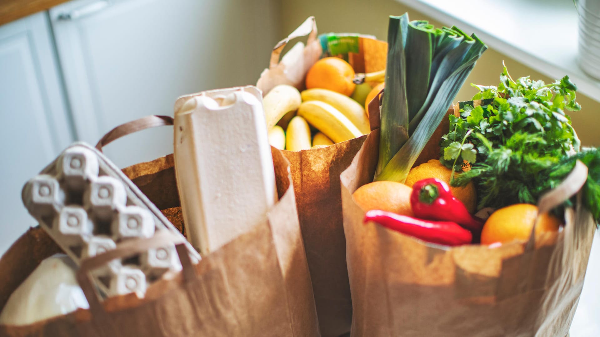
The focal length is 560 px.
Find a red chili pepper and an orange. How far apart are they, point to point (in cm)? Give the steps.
Red chili pepper: pixel (422, 227), depth ≈ 58.9 cm
Orange: pixel (517, 224), depth ≈ 57.4 cm
Difference in the image plane ≈ 9.4 cm
Depth difference = 58.9 - 57.4 = 1.5 cm
Straight-line distance = √(difference in the image plane² + depth difference²) = √(9.4² + 1.5²) = 9.5 cm
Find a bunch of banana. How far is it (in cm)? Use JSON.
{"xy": [313, 114], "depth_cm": 89.3}
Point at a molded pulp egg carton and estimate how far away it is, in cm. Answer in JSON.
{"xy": [101, 218], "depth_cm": 59.3}
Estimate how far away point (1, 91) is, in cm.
98.2
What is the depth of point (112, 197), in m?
0.574
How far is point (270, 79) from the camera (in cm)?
92.6
